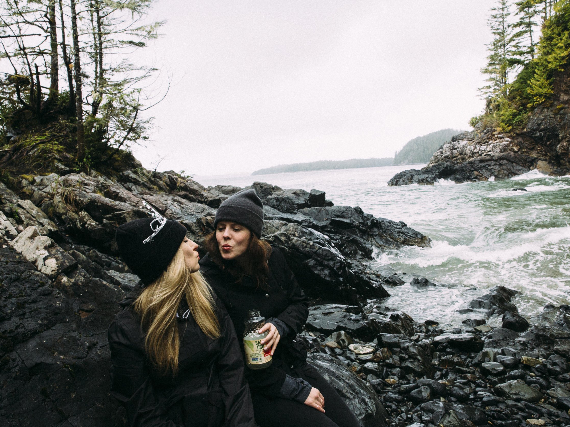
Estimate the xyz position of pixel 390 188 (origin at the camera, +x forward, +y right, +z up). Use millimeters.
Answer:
(40845, 14533, 3488)

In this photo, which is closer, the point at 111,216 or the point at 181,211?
the point at 111,216

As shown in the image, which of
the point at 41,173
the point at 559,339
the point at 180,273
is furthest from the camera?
the point at 41,173

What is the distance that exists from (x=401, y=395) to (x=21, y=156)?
12.3m

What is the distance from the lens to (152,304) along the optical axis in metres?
2.08

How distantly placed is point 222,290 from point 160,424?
109cm

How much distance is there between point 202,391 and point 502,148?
4563 centimetres

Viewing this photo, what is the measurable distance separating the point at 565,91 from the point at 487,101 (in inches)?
721

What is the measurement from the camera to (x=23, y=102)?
1100cm

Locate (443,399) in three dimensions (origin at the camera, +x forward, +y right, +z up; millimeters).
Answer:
(4359, 2320, -2729)

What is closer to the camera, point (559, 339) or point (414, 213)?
point (559, 339)

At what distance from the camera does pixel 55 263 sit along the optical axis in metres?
3.43

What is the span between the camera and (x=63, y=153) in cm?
1046

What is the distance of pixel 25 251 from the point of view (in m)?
3.51

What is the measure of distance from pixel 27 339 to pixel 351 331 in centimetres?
542

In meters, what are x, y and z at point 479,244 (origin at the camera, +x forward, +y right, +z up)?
(12.93, 8.47, -1.35)

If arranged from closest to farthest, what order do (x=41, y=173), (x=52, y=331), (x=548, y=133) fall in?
(x=52, y=331)
(x=41, y=173)
(x=548, y=133)

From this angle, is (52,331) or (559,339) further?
(559,339)

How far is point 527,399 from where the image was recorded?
422cm

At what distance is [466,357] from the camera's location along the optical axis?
5.51 metres

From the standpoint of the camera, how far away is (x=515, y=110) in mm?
37911

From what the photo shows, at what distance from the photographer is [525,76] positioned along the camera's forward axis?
37766mm

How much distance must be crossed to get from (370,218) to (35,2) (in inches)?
631
